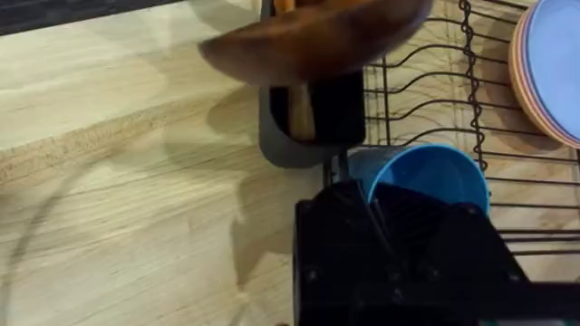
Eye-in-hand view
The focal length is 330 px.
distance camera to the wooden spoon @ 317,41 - 63 millimeters.
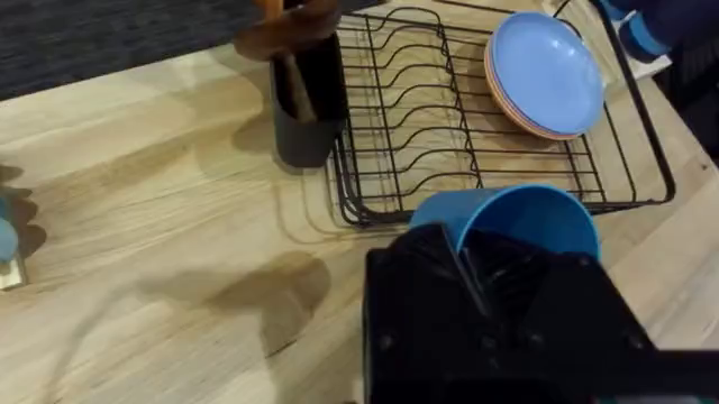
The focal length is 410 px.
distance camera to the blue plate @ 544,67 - 562 millimeters.
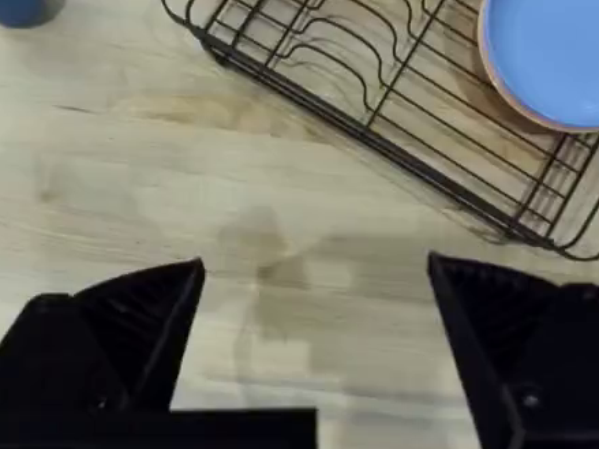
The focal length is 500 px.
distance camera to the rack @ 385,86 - 477 millimeters.
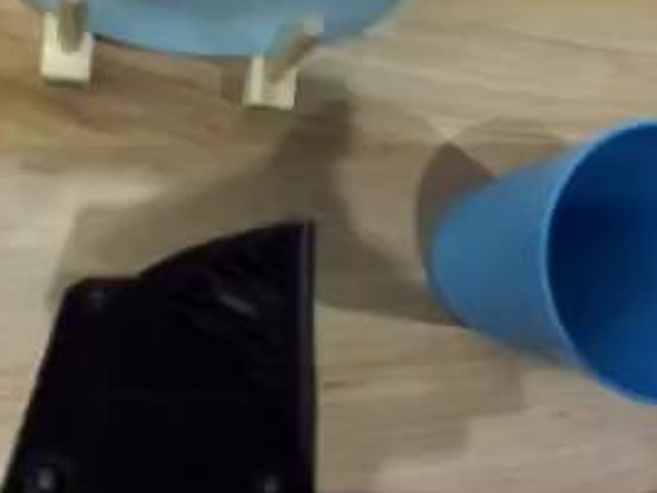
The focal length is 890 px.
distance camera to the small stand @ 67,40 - 268 millimeters.
